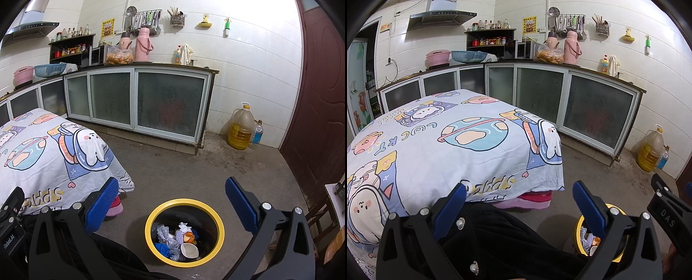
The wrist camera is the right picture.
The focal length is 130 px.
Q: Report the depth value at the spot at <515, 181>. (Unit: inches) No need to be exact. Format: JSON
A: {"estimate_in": 14}
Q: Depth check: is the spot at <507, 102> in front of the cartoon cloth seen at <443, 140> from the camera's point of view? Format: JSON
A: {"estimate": false}
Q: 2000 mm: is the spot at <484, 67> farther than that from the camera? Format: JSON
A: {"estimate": false}
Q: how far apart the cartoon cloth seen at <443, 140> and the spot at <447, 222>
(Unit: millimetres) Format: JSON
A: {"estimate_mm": 250}
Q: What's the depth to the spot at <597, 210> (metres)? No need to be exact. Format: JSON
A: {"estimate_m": 0.07}
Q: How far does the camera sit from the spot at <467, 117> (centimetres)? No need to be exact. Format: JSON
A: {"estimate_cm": 39}
